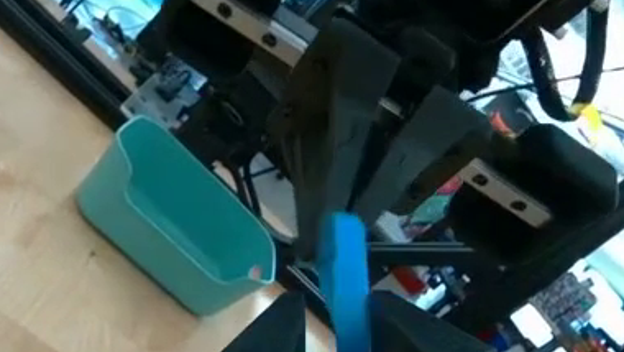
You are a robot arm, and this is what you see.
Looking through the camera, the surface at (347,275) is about 11.2 cm away.
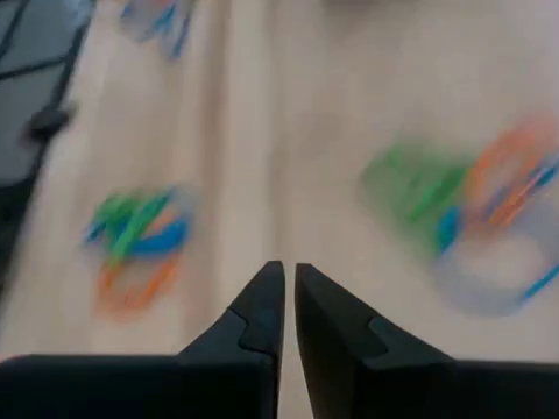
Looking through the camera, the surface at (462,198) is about 23.4 cm away.
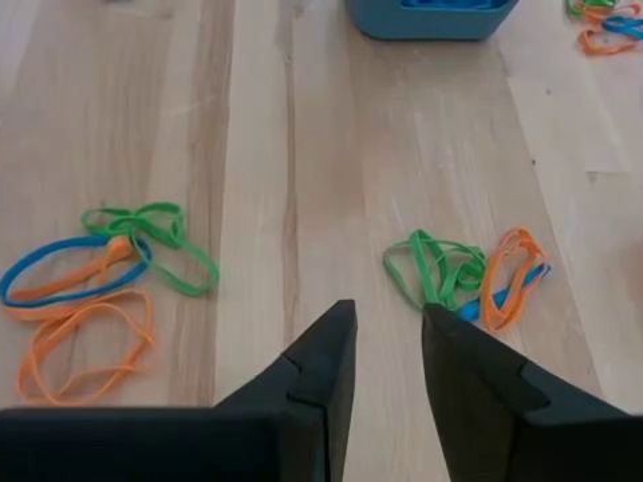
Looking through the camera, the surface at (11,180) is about 27.1 cm away.
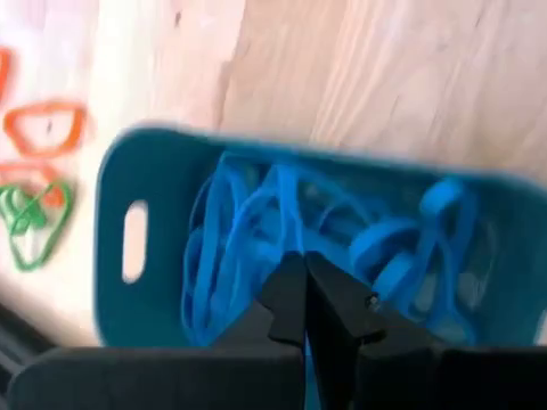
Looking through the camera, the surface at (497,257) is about 13.3 cm away.
